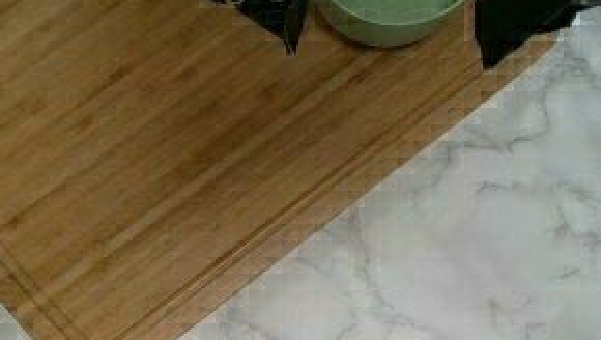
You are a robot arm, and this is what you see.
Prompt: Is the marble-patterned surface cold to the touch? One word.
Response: Unknown

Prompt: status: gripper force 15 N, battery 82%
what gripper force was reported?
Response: The reported gripper force is 15 N.

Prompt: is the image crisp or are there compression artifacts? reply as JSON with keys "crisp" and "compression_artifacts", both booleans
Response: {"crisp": false, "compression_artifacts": true}

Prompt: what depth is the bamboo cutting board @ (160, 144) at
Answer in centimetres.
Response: approx. 43.2 centimeters

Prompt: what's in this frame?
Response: A wooden board lies on a white marble-patterned surface, with part of a green bowl at the top edge between two dark gripper fingers.

